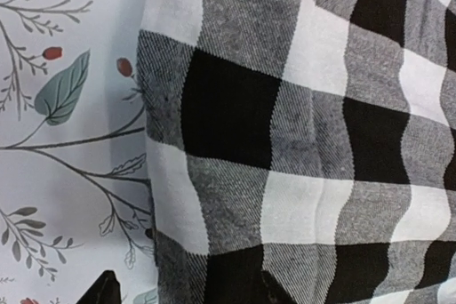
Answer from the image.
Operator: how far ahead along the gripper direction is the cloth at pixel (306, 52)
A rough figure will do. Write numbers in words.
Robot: six centimetres
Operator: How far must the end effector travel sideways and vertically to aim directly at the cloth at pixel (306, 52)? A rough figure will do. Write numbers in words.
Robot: right by five centimetres, up by seven centimetres
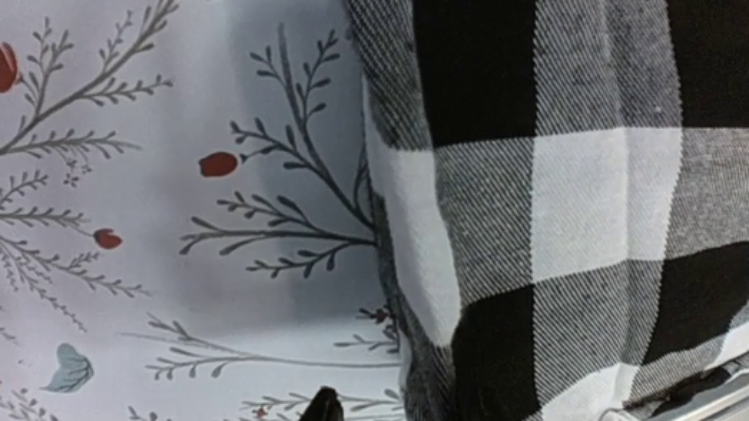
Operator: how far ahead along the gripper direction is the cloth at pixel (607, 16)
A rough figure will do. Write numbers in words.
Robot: four centimetres
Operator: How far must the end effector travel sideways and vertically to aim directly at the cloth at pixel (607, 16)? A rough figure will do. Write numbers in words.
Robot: right by five centimetres, up by seven centimetres
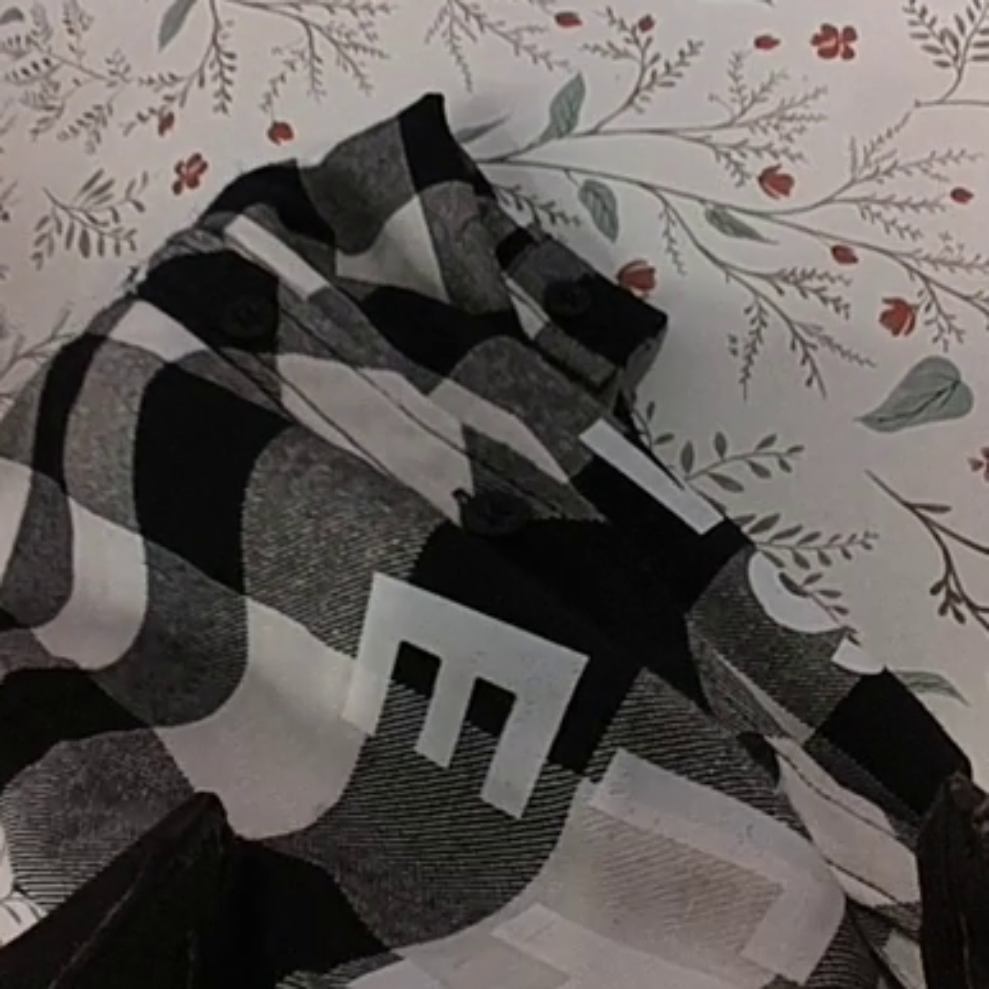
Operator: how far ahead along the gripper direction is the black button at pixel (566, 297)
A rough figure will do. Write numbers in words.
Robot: sixteen centimetres
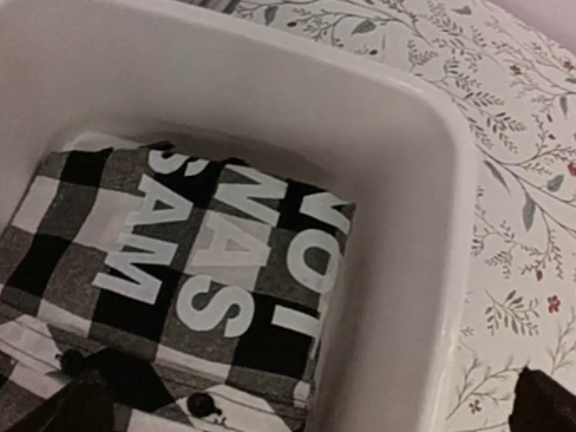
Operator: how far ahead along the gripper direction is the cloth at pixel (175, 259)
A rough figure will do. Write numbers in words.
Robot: twelve centimetres
